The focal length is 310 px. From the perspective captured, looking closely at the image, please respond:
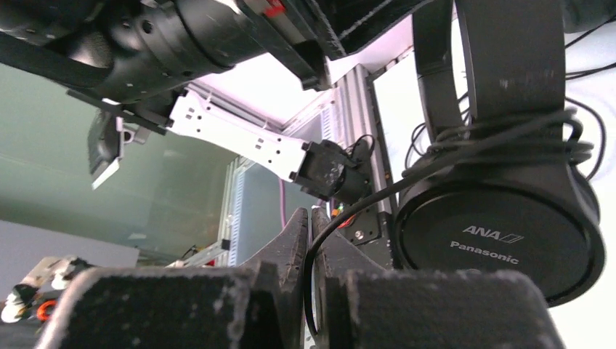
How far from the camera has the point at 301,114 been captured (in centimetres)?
82.8

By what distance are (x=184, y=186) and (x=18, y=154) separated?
638 mm

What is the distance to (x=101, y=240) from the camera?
75.72 inches

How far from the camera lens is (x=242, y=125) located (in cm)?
45.7

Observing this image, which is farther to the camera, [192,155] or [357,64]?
[192,155]

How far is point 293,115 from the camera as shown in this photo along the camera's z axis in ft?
2.785

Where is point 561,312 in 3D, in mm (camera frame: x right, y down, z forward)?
(248, 136, 305)

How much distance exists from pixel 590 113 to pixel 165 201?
1.707 meters

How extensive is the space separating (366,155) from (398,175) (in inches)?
3.03

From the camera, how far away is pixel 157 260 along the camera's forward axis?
2.154 m

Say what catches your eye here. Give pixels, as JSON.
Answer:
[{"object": "Panasonic ear cup", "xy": [497, 237]}]

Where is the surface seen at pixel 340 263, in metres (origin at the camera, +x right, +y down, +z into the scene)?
(0.008, 0.023, 0.080)

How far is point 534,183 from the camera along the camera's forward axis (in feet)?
0.435

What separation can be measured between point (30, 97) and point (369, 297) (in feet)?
4.432

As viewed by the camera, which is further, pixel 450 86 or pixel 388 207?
pixel 388 207

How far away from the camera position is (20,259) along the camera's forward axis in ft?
5.238

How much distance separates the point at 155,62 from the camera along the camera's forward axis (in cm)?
15.8

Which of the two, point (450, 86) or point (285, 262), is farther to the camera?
point (450, 86)
